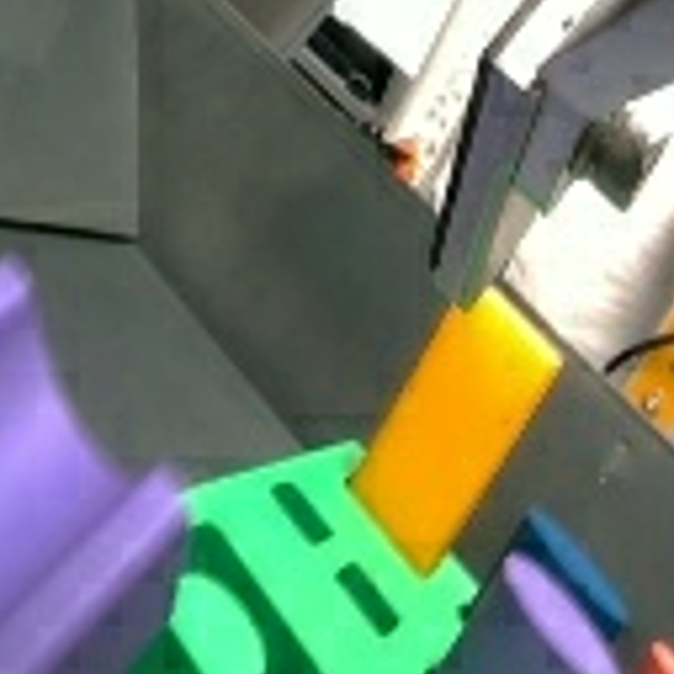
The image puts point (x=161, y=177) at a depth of 24.2 inches.
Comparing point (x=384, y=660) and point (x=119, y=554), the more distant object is point (x=384, y=660).
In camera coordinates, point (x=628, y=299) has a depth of 24.9 inches.
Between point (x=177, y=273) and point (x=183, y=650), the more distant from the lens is point (x=177, y=273).
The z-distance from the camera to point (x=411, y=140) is 24.6 inches.
